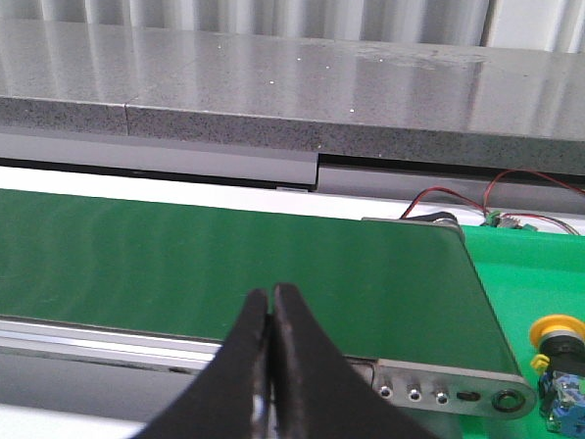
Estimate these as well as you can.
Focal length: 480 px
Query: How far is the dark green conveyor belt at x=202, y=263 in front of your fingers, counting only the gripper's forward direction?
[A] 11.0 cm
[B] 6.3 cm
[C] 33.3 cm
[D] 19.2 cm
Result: [D]
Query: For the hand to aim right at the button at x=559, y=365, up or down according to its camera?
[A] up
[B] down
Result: [B]
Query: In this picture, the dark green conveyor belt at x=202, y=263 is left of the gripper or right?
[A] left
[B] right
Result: [A]
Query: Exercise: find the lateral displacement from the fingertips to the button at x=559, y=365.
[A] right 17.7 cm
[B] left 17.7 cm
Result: [A]
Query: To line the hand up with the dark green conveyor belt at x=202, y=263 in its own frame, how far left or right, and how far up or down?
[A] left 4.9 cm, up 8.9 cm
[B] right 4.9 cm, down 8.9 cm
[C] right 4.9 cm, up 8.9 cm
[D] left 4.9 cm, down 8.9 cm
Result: [D]
